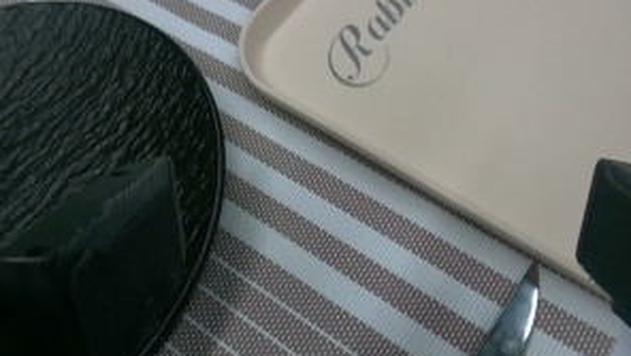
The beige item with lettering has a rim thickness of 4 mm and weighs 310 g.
i need the depth for the striped mat at (346, 295)
Measure in mm. Digits only. 183
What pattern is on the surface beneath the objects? Stripes
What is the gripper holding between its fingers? The gripper isn't holding anything.
closer to camera: the spot at (621, 71) or the spot at (303, 22)? spot at (621, 71)
what is the distance from camera to the spot at (523, 233) minus the distance to the spot at (88, 216)
Measure in mm. Digits only. 106
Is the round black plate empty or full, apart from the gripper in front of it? Empty
Depth reading at the spot at (555, 69) in mm? Digits only. 209
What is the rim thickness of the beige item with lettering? Its rim is 4 mm thick.
